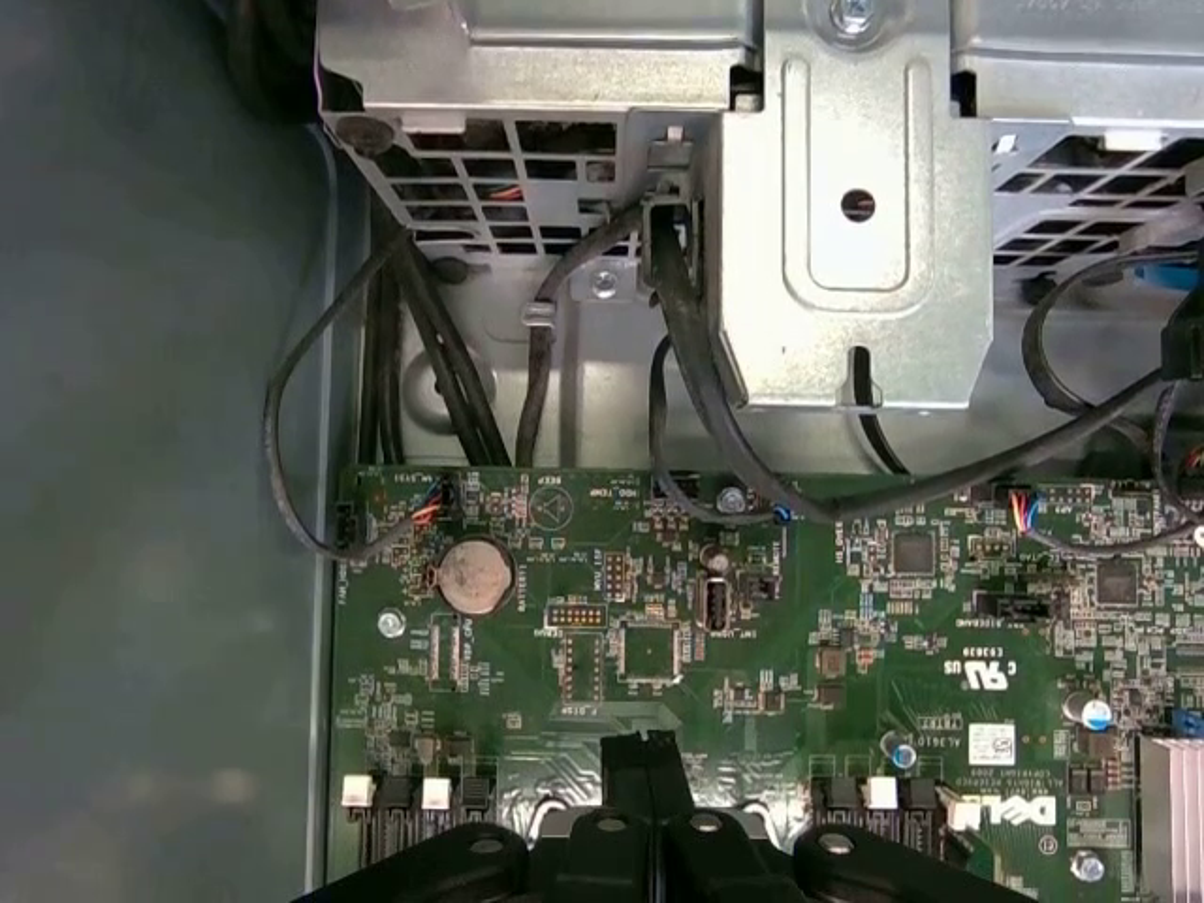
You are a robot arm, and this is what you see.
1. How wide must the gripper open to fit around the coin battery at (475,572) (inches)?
0.9
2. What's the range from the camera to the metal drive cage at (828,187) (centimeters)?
13.1
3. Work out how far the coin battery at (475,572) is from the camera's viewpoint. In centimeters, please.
20.3
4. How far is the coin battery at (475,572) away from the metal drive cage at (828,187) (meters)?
0.130
